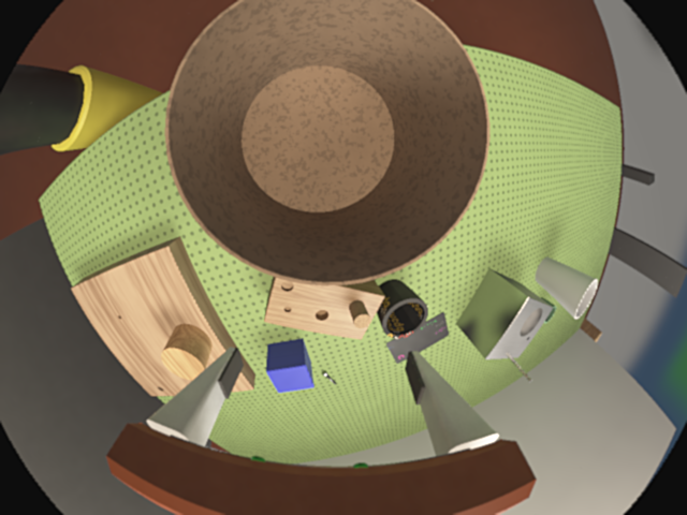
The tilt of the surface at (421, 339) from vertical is 90°.
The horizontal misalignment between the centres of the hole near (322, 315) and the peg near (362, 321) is 3.1 centimeters.
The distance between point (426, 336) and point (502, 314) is 10.6 centimeters.
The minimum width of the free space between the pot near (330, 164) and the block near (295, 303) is 3.8 centimeters.
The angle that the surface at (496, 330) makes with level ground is 90°.
